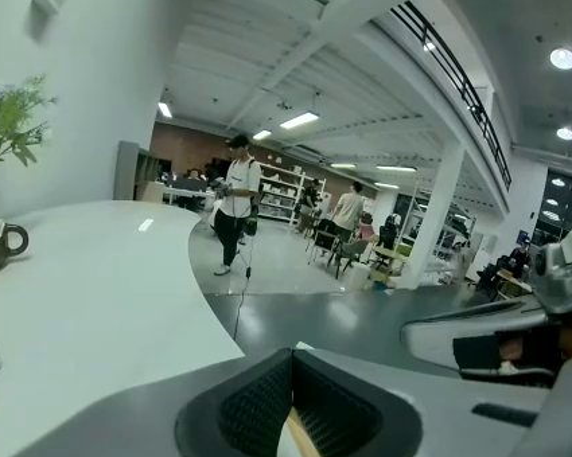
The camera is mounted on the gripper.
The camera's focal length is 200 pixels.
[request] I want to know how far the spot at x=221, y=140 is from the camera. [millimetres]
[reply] approx. 3819 millimetres
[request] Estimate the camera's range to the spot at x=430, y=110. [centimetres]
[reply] approx. 160.9 centimetres
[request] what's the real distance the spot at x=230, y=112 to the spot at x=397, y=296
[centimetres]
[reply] approx. 381.8 centimetres
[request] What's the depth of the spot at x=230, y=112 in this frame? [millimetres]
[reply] approx. 3294 millimetres
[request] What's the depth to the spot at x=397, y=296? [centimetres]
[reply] approx. 214.6 centimetres
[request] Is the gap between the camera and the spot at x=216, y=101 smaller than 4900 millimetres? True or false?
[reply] true
